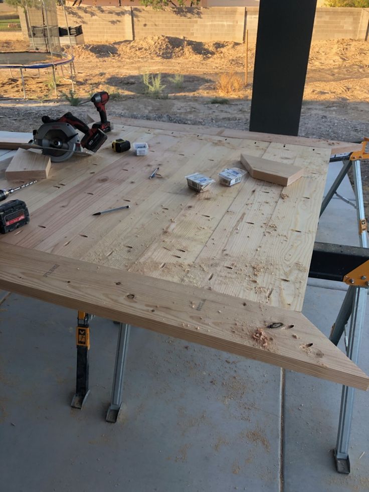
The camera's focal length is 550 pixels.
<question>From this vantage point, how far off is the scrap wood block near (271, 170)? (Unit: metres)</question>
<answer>Roughly 2.207 metres.</answer>
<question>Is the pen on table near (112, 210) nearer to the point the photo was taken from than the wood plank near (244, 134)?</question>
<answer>Yes.</answer>
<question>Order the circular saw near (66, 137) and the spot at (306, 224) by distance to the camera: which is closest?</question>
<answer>The spot at (306, 224).</answer>
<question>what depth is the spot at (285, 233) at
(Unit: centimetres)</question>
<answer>Roughly 185.9 centimetres.</answer>
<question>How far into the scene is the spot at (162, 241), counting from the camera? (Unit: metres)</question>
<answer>Roughly 1.808 metres.</answer>
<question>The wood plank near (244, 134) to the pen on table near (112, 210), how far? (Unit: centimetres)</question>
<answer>Roughly 106.8 centimetres.</answer>
